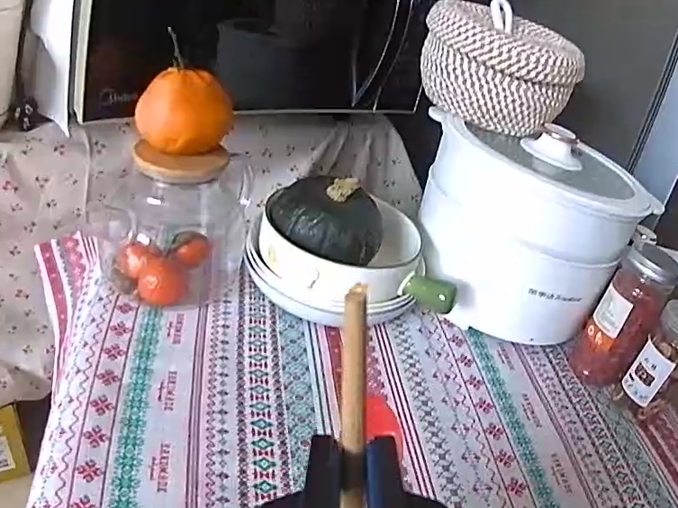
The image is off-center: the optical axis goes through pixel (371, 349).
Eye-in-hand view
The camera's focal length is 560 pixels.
Q1. Locate the squash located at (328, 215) in 3D relative to the camera. Output x, y, z in inches, where the axes are x forward, y left, z up.
A1. (18.1, 0.8, 3.2)

